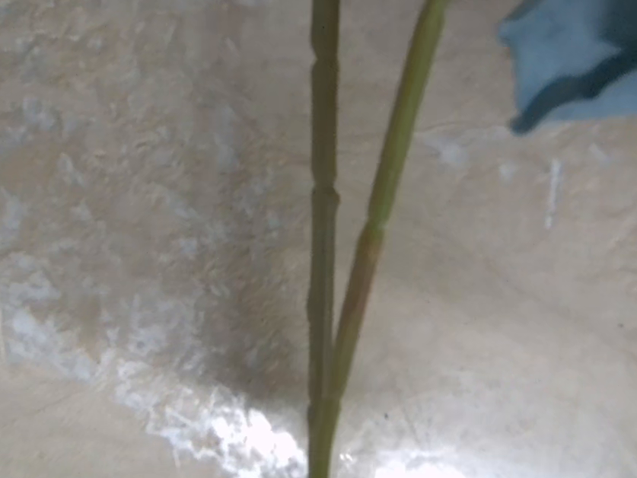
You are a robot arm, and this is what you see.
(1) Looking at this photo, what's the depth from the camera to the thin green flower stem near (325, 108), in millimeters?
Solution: around 95 millimeters
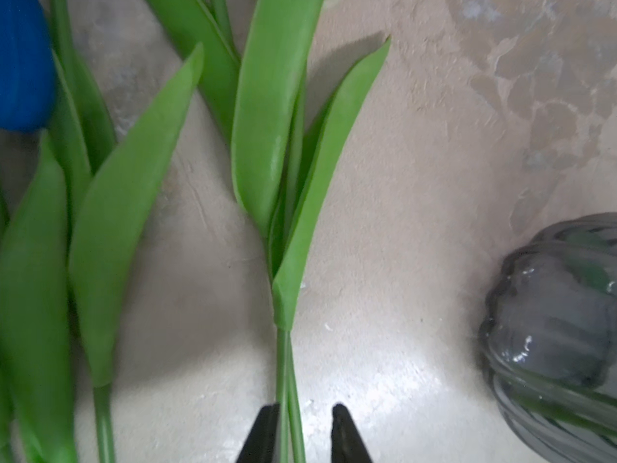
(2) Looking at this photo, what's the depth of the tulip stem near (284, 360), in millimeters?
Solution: around 125 millimeters
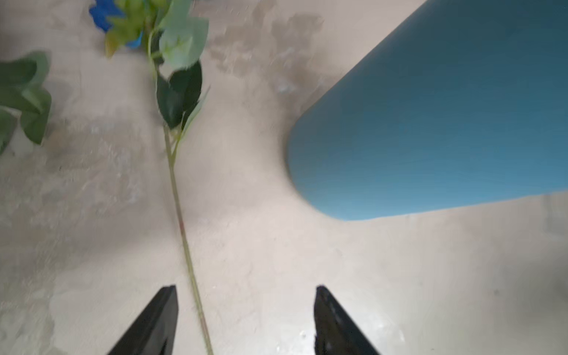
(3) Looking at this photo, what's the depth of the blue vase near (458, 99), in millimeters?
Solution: around 92 millimeters
